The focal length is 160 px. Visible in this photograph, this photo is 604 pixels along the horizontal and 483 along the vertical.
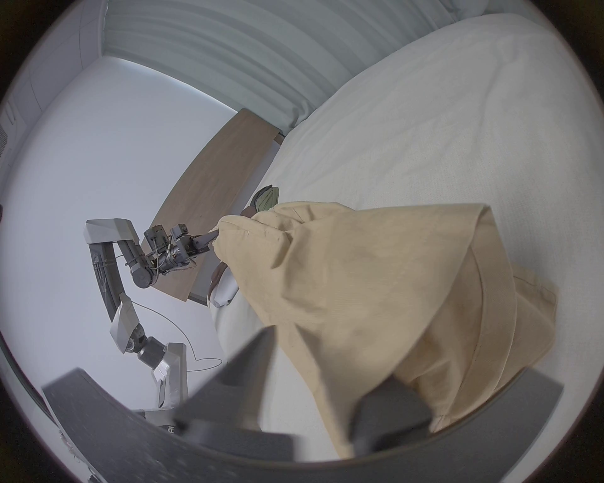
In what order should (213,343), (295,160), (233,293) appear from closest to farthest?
(233,293) < (295,160) < (213,343)

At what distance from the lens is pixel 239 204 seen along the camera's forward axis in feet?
3.56

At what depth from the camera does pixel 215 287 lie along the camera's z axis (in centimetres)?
56.4

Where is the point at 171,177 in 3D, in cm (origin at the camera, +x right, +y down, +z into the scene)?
(-88.2, -43.4, 88.2)

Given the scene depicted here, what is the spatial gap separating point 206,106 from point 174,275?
4.454 feet

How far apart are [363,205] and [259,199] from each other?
46.3 cm

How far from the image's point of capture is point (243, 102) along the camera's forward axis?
1019 mm

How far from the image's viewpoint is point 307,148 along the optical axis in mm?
579

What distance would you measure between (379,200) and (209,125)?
1.47 metres

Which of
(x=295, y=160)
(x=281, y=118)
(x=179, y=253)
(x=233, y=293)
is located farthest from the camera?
(x=281, y=118)

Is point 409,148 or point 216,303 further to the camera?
point 216,303

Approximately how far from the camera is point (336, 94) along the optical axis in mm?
764

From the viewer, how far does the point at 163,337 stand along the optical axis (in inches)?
29.85

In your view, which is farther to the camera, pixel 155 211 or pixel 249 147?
pixel 249 147

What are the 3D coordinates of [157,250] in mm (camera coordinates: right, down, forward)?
(-369, 23, 334)

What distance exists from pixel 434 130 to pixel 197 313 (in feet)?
4.12

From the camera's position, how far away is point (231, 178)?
1.03 metres

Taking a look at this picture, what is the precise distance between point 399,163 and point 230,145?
4.053 ft

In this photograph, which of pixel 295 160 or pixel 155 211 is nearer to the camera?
pixel 295 160

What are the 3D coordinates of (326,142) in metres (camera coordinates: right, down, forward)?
(0.076, -0.303, 0.449)

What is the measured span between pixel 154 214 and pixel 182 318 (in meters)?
0.68

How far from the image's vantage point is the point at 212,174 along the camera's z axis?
0.97 meters

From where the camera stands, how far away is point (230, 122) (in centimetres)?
104.6
